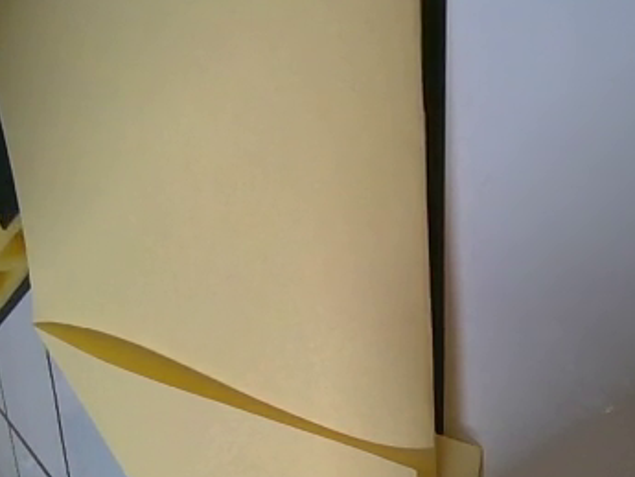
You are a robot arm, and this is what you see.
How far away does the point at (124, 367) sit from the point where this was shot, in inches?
about 5.7 inches
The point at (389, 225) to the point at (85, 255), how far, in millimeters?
about 78 millimeters
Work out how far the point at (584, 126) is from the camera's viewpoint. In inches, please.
about 2.6 inches
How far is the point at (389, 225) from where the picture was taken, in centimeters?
about 8.5 centimeters
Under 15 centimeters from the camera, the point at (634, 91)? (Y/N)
Y
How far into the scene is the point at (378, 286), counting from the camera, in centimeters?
about 8.8 centimeters
